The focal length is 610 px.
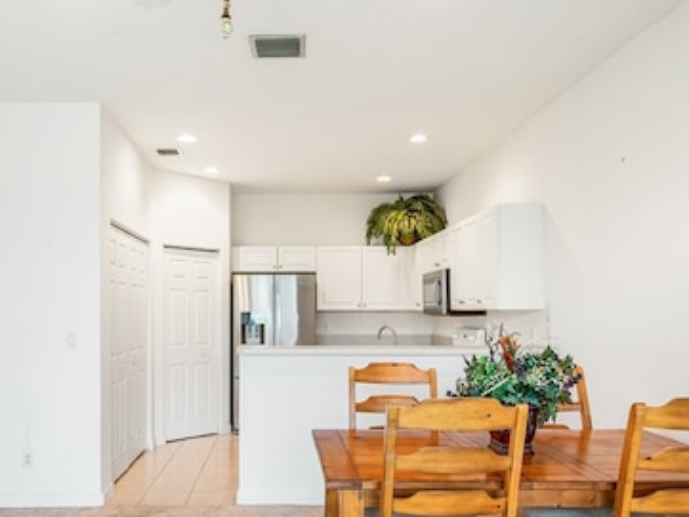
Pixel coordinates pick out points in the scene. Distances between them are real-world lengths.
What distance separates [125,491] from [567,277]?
125 inches

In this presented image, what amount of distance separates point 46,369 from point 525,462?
2.85 m

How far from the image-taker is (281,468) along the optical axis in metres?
3.78

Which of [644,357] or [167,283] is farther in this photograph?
[167,283]

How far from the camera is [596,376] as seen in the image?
338 cm

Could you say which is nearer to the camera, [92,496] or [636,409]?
[636,409]

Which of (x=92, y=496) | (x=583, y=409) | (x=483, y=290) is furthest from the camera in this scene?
(x=483, y=290)

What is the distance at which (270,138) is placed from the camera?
181 inches

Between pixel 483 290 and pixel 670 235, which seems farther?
pixel 483 290

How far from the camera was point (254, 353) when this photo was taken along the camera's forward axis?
12.4 feet

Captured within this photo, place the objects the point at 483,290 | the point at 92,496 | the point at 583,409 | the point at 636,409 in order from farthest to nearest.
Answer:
1. the point at 483,290
2. the point at 92,496
3. the point at 583,409
4. the point at 636,409

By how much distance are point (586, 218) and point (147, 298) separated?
346 cm

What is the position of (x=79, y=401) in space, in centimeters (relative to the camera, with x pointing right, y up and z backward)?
(-167, -90, -359)

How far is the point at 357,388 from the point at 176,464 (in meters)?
1.78

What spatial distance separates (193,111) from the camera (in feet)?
13.0

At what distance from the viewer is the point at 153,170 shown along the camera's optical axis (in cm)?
536

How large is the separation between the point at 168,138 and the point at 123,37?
5.41 ft

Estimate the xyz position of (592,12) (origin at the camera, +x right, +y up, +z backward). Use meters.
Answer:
(1.06, 1.06, -2.91)

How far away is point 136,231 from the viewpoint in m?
4.68

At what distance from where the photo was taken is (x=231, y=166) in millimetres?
5416

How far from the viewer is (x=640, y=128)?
314 centimetres

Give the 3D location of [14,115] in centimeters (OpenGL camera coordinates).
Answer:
(-207, 89, -369)

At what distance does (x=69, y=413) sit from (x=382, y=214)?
3734mm
